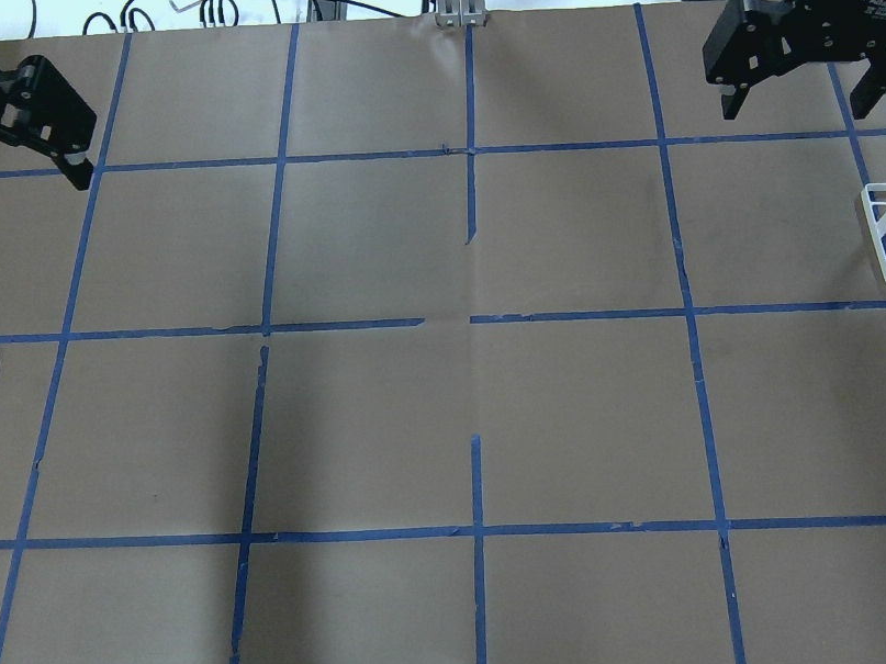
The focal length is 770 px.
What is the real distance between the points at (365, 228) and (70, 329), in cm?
36.7
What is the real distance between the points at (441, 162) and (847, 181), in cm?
49.8
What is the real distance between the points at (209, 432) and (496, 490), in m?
0.323
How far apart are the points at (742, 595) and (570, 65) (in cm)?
69.1
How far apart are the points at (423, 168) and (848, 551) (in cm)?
64.5
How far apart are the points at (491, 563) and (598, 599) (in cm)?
11.0
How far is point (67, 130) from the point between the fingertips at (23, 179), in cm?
9.6
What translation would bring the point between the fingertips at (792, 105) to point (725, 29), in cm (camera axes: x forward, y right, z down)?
-7.0, -7.3, -2.8
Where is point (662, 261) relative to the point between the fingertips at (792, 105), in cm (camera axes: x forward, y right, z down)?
34.9, 0.0, 8.1
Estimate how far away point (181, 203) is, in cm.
97.7
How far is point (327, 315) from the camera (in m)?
0.900
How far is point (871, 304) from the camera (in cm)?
86.5
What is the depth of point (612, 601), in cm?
74.9
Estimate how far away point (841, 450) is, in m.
0.800
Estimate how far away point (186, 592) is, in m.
0.774
